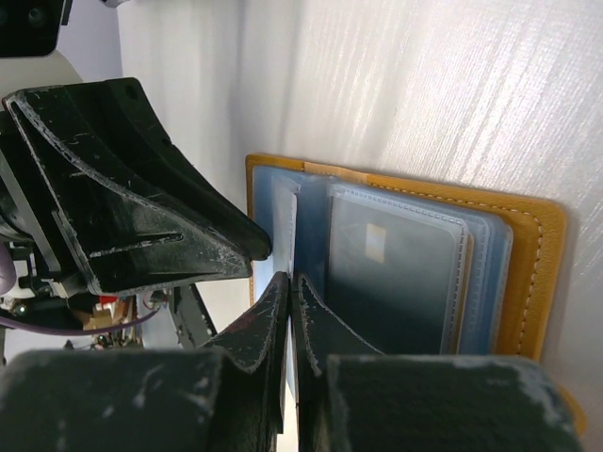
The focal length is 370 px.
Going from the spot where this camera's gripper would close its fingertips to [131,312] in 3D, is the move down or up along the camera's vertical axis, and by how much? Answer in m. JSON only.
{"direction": "down", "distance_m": 0.193}

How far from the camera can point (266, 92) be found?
18.3 cm

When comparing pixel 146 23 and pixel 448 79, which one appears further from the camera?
pixel 146 23

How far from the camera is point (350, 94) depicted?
0.13 m

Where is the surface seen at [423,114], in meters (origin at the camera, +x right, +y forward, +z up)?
(0.035, 0.104, 0.033)

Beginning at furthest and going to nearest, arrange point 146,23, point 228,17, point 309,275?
point 146,23 → point 228,17 → point 309,275

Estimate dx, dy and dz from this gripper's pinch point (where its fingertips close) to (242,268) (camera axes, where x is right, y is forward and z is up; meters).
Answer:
(-0.023, 0.021, 0.002)

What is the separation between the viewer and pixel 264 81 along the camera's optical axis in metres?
0.18

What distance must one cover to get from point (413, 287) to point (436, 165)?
0.119 feet

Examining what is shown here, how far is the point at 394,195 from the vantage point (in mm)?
113

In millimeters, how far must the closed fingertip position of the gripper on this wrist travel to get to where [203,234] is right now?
48

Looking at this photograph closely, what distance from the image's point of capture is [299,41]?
0.499ft

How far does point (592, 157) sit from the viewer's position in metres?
0.07

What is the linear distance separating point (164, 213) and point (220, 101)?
0.10 meters

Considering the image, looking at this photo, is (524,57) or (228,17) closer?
(524,57)

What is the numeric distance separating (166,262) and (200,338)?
0.755ft

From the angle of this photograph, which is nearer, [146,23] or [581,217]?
[581,217]

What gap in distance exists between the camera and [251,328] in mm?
88

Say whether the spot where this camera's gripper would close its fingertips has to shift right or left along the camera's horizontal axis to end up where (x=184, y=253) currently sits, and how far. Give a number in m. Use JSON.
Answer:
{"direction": "left", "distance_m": 0.053}

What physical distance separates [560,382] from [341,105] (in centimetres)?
10.5

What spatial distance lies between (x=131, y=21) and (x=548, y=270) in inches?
21.08

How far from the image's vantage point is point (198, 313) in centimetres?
38.2

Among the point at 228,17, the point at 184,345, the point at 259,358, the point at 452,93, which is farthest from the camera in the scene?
the point at 184,345

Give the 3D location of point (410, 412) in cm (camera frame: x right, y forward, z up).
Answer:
(0.9, 3.1, -1.5)

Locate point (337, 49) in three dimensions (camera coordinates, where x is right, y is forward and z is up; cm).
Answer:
(1.3, 13.2, 6.5)

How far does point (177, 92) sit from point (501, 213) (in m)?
0.31

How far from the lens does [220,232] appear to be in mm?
170
